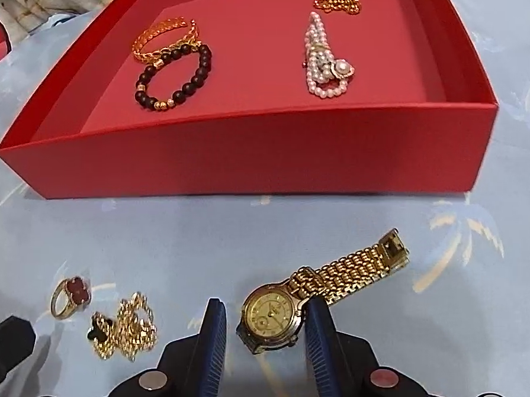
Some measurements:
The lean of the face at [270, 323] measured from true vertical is 82 deg.
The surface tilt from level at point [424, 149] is 85 deg.
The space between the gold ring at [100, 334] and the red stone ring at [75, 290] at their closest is 0.008 meters.
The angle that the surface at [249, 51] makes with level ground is 6 deg.
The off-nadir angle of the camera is 41 deg.
